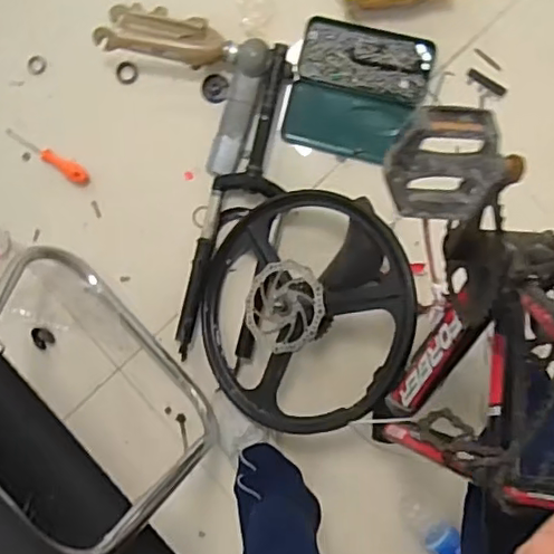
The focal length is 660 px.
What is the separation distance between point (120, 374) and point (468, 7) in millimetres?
958

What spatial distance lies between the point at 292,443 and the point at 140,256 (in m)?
0.485

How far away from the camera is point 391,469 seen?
4.248ft

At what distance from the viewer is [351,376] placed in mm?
1234

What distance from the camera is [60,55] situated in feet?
4.234

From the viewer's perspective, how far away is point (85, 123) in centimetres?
128.8

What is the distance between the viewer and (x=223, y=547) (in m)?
1.273

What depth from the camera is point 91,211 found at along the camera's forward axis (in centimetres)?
129.6

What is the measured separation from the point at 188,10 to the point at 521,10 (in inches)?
25.02

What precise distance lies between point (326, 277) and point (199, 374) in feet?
0.992

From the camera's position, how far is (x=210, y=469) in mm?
1260

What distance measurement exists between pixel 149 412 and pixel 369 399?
0.458 meters

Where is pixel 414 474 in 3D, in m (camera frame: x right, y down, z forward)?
(0.259, 0.370, 1.273)

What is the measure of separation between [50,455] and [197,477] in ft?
1.457

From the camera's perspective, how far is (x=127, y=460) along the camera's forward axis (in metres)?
1.274

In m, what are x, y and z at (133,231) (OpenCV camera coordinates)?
(-0.282, -0.089, 1.282)

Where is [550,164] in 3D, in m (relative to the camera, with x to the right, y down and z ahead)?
(0.512, -0.212, 1.248)

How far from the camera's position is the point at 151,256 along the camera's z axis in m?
1.271
